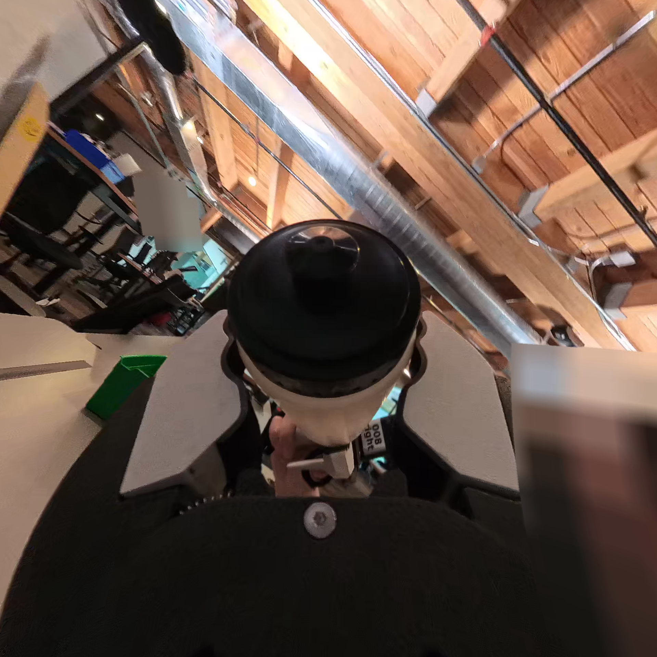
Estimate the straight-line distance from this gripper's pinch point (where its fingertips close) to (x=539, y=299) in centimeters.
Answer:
319.4

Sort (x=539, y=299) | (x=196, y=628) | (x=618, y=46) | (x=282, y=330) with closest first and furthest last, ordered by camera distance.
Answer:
(x=196, y=628)
(x=282, y=330)
(x=618, y=46)
(x=539, y=299)

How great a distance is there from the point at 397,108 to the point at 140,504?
9.141ft

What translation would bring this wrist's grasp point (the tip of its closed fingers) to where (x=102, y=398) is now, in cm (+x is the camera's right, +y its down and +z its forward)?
(-38.8, 13.0, 33.1)

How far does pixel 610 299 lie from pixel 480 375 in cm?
360.8

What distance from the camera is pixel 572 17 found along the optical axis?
5.109ft

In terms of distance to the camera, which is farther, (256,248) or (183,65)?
(183,65)

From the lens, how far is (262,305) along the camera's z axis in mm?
89

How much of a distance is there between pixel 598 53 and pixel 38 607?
277.4 centimetres

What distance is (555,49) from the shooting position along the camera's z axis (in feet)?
5.54

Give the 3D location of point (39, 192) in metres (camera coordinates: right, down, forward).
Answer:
(-2.157, -1.018, 2.058)

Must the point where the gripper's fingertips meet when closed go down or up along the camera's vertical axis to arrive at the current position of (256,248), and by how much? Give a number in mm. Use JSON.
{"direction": "up", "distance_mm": 21}

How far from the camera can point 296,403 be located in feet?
0.32

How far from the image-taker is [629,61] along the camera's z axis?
5.124 ft

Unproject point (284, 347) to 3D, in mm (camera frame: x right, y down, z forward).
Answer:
(-14, 6, 84)

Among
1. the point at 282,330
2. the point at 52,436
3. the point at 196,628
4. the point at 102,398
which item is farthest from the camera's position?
the point at 102,398

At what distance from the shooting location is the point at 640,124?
68.08 inches

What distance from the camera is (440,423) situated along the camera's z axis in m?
0.07

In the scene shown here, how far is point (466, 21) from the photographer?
1834mm

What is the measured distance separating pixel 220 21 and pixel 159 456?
135.41 inches

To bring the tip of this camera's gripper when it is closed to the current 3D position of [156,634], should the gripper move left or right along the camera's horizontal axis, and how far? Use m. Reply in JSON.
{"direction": "left", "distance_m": 0.022}

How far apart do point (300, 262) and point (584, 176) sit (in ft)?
9.41

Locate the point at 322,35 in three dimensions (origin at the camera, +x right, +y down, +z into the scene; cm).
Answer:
(-4.6, -214.1, 201.4)

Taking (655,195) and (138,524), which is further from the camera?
(655,195)

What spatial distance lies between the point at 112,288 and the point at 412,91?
4.86 m

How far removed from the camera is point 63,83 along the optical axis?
3999 millimetres

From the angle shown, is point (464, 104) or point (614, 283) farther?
point (614, 283)
